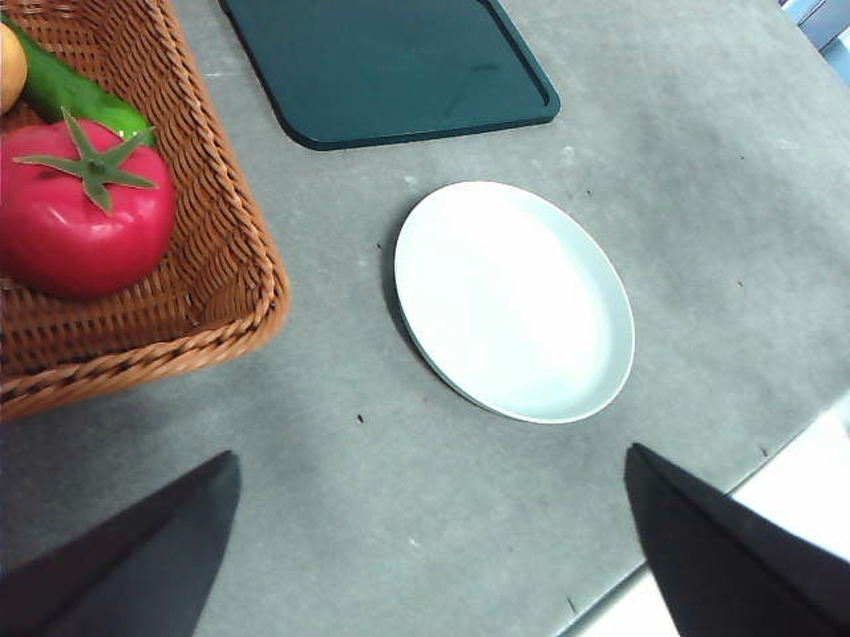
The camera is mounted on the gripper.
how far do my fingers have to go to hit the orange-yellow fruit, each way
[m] left by 0.210 meters; up by 0.083 meters; forward by 0.217 meters
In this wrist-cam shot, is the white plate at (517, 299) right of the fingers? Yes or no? yes
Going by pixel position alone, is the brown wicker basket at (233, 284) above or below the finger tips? above
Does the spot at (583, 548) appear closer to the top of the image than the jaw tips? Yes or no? no
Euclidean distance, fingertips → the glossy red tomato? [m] about 0.210 meters
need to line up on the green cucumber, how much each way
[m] left by 0.193 meters; up by 0.071 meters
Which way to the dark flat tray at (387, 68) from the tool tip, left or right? left
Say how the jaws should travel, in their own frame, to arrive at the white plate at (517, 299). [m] right by 0.058 meters; down by 0.066 meters; forward by 0.303 meters
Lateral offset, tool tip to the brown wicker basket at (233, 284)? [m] left by 0.102 meters
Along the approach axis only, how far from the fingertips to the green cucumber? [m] about 0.238 meters
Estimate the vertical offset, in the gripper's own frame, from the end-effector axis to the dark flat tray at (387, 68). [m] up by 0.090 meters
